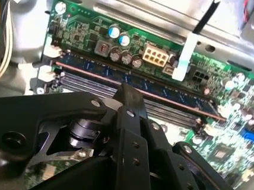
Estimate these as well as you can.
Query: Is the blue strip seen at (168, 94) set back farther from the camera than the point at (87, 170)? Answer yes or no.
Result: yes
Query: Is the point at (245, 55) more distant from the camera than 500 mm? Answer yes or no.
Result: no
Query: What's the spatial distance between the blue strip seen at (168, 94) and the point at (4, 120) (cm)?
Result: 13.2 cm
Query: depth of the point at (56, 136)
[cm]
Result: 10.4 cm
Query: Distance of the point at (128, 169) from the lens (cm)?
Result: 7.5 cm
